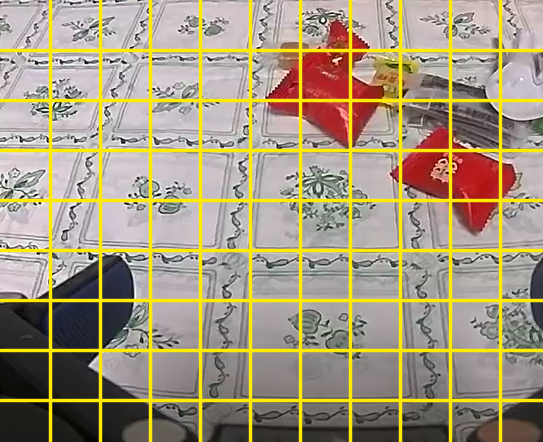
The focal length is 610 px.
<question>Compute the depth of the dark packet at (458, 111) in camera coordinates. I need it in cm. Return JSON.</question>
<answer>{"value_cm": 36.0}</answer>
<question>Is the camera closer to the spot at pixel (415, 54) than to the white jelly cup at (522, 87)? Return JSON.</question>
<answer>{"value": false}</answer>
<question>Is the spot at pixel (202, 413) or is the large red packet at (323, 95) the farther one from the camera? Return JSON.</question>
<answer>{"value": "large red packet at (323, 95)"}</answer>
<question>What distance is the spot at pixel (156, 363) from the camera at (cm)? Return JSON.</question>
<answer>{"value_cm": 29.9}</answer>
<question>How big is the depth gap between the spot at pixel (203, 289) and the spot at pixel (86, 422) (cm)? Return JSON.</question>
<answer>{"value_cm": 25.4}</answer>
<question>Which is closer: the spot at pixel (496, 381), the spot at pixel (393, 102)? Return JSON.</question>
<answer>{"value": "spot at pixel (496, 381)"}</answer>
